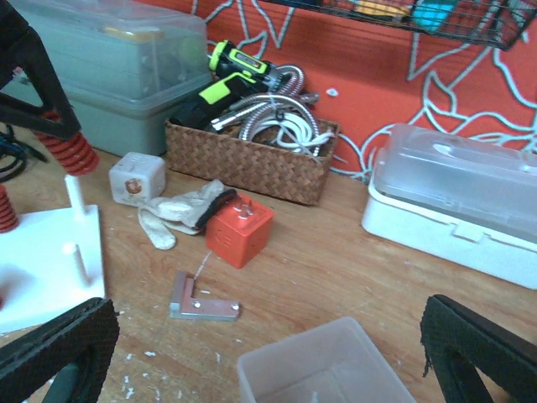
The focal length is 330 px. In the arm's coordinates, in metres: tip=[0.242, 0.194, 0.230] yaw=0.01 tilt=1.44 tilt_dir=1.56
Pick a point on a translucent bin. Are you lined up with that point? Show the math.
Translucent bin: pixel (323, 365)
Where the gripper would land, going straight down: below the image
Gap right in the image ≈ 0.079 m
Gap up in the image ≈ 0.101 m
Image right, in the arm's axes = (cos(yaw), sin(yaw)) = (cos(0.01), sin(0.01)) = (1.000, 0.010)
Image up, in the arm's axes = (-sin(yaw), cos(yaw)) = (-0.010, 1.000)
Move = gap right × image right + gap up × image up = 0.079 × (1.000, 0.010) + 0.101 × (-0.010, 1.000) = (0.078, 0.102) m
Target = tip + move = (0.242, 0.194) + (0.078, 0.102) = (0.320, 0.296) m
Distance to move = √(0.078² + 0.102²) = 0.128 m
Lined up (within 0.02 m)? 0.128 ≥ 0.02, so no
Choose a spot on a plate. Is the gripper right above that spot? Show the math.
Plate: pixel (38, 260)
Where the gripper would land, going straight down: below the image
Gap right in the image ≈ -0.225 m
Gap up in the image ≈ 0.186 m
Image right, in the arm's axes = (cos(yaw), sin(yaw)) = (cos(0.01), sin(0.01)) = (1.000, 0.010)
Image up, in the arm's axes = (-sin(yaw), cos(yaw)) = (-0.010, 1.000)
Move = gap right × image right + gap up × image up = -0.225 × (1.000, 0.010) + 0.186 × (-0.010, 1.000) = (-0.227, 0.184) m
Target = tip + move = (0.242, 0.194) + (-0.227, 0.184) = (0.015, 0.378) m
Distance to move = √((-0.227)² + 0.184²) = 0.292 m
Lined up (within 0.02 m)? 0.292 ≥ 0.02, so no
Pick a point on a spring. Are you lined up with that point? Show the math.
Spring: pixel (65, 144)
Where the gripper would land, going straight down: below the image
Gap right in the image ≈ -0.158 m
Gap up in the image ≈ 0.175 m
Image right, in the arm's axes = (cos(yaw), sin(yaw)) = (cos(0.01), sin(0.01)) = (1.000, 0.010)
Image up, in the arm's axes = (-sin(yaw), cos(yaw)) = (-0.010, 1.000)
Move = gap right × image right + gap up × image up = -0.158 × (1.000, 0.010) + 0.175 × (-0.010, 1.000) = (-0.160, 0.173) m
Target = tip + move = (0.242, 0.194) + (-0.160, 0.173) = (0.082, 0.367) m
Distance to move = √((-0.160)² + 0.173²) = 0.236 m
Lined up (within 0.02 m)? 0.236 ≥ 0.02, so no
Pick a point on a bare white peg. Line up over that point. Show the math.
Bare white peg: pixel (74, 191)
Where the gripper would land, going straight down: below the image
Gap right in the image ≈ -0.215 m
Gap up in the image ≈ 0.261 m
Image right, in the arm's axes = (cos(yaw), sin(yaw)) = (cos(0.01), sin(0.01)) = (1.000, 0.010)
Image up, in the arm's axes = (-sin(yaw), cos(yaw)) = (-0.010, 1.000)
Move = gap right × image right + gap up × image up = -0.215 × (1.000, 0.010) + 0.261 × (-0.010, 1.000) = (-0.218, 0.259) m
Target = tip + move = (0.242, 0.194) + (-0.218, 0.259) = (0.024, 0.453) m
Distance to move = √((-0.218)² + 0.259²) = 0.339 m
Lined up before moving (within 0.02 m)? 0.339 ≥ 0.02, so no
